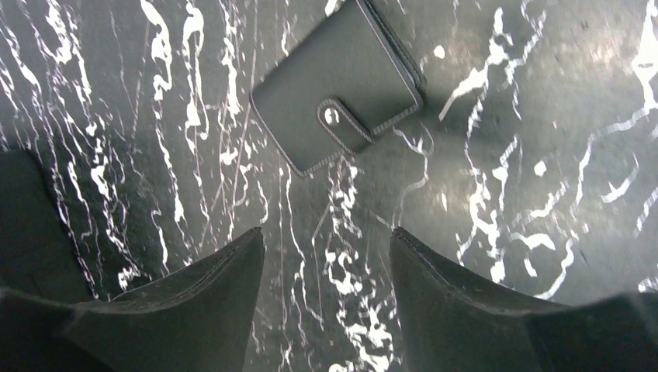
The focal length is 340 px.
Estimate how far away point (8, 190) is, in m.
0.414
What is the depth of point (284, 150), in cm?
24.3
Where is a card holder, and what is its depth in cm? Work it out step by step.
Location: (341, 89)
Endpoints: (270, 136), (400, 42)
Apparent size = sqrt((400 - 270)^2 + (136 - 42)^2) = 160 px
Real size: about 10.6 cm
Distance from the camera = focal length * real size / apparent size = 340 * 10.6 / 160 = 22.5 cm
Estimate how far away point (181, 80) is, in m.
0.288
